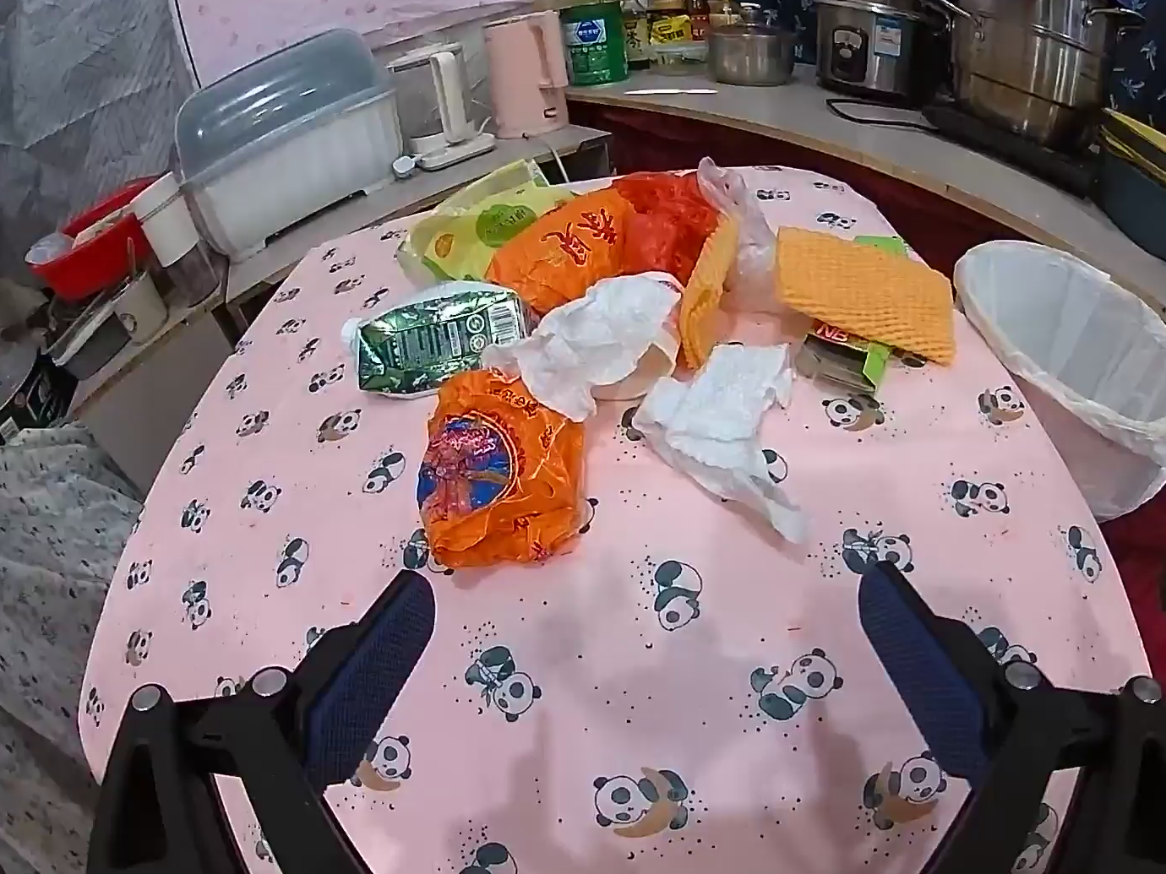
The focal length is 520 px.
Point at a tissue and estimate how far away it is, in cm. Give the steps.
Pixel: (609, 342)
Endpoints: (530, 392), (677, 304)
Size in the image = √((677 - 530)² + (392 - 304)²) = 171 px
True size ≈ 9.1 cm
Depth = focal length × true size / size in the image = 520 × 9.1 / 171 = 27.7 cm
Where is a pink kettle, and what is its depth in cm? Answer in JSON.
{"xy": [525, 52], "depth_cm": 74.3}
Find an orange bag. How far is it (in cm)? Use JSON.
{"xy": [502, 472], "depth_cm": 25.8}
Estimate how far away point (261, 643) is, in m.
0.204
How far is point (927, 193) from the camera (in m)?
0.494
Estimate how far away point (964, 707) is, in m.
0.060
